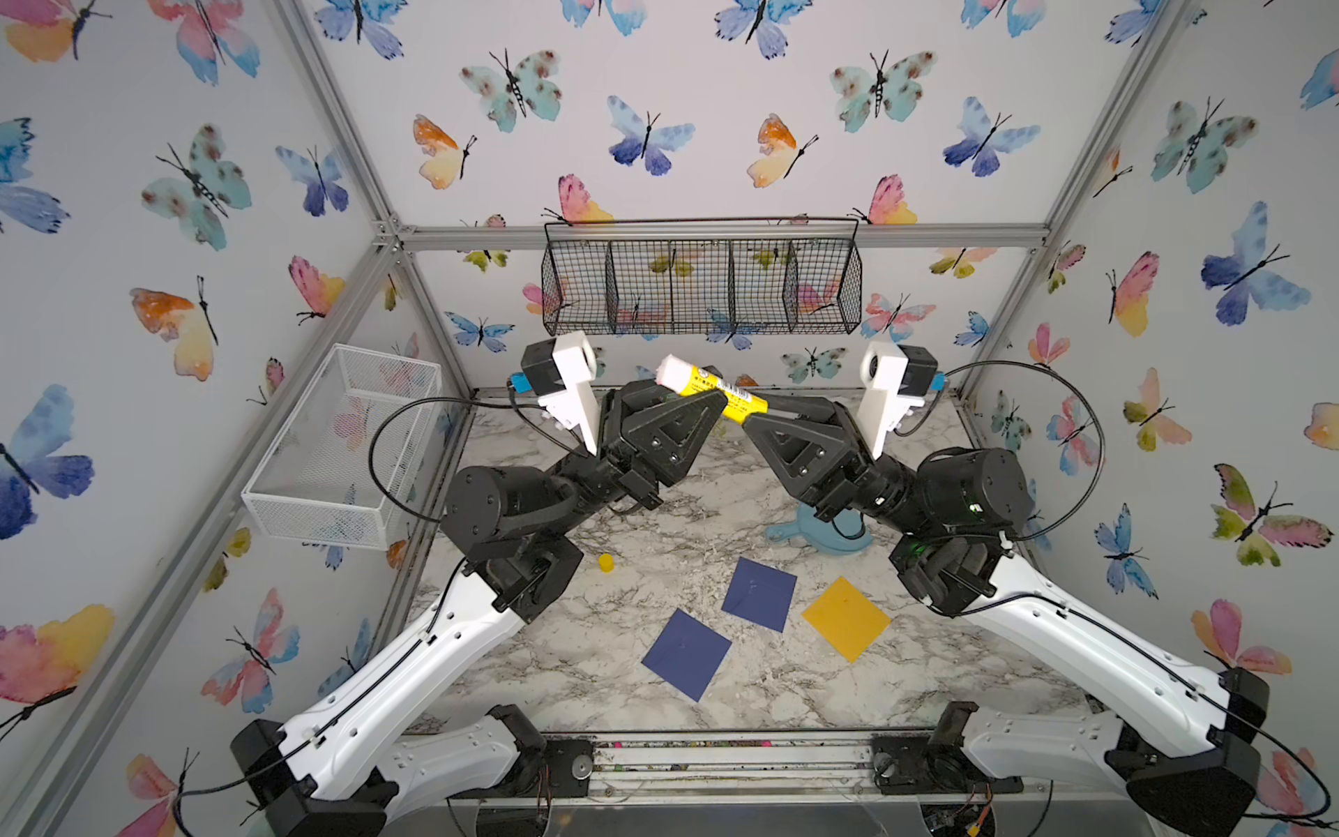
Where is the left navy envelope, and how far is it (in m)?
(687, 652), 0.868 m
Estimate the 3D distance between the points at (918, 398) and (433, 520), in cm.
38.3
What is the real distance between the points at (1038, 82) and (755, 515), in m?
0.82
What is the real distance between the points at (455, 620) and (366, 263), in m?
0.73
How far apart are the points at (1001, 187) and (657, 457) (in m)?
0.87
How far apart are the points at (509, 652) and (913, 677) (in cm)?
65.6
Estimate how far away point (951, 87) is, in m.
0.80
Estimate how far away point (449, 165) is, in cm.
87.8
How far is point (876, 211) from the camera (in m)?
0.95
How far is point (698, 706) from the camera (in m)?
0.81
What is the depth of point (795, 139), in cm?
85.7
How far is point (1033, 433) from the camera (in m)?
1.04
